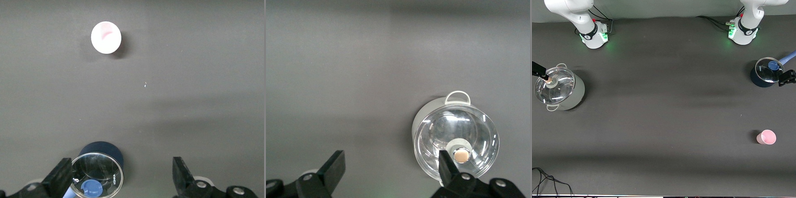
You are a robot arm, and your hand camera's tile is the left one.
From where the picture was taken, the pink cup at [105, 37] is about 47cm away.
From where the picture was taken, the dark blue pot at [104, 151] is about 53cm away.
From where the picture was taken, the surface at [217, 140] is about 58cm away.
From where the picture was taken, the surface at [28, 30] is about 51cm away.
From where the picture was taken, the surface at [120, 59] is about 52cm away.
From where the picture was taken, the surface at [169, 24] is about 50cm away.
